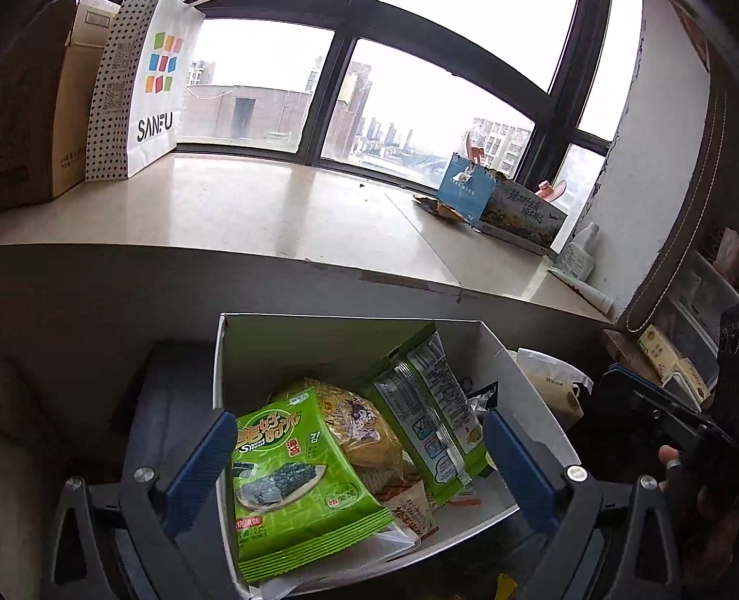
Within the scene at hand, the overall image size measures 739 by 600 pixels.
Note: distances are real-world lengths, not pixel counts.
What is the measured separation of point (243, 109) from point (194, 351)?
676 mm

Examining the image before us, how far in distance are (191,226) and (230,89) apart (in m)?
0.58

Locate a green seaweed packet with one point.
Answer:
(295, 483)

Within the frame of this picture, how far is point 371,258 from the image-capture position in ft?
1.20

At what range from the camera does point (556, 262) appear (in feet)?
2.43

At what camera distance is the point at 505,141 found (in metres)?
0.84

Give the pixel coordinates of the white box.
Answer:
(519, 379)

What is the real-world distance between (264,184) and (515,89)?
823mm

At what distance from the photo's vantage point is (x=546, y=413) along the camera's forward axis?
0.24 metres

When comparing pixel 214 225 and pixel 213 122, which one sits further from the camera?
pixel 213 122

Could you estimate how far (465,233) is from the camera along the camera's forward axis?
2.084 ft

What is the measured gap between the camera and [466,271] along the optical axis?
438 millimetres

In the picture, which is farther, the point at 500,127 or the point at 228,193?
the point at 500,127

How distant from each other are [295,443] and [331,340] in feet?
0.37

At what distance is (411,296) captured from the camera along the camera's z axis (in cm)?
36.8

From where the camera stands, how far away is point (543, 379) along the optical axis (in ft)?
1.14

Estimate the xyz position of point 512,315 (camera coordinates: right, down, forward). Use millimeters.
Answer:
(228, 21, 438)

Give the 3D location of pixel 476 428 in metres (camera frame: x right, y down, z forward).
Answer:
(0.096, 0.112, 0.235)

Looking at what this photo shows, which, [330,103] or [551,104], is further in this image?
[551,104]

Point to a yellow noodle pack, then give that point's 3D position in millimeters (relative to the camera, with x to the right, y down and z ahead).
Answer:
[363, 429], at (-4, 101, 217)
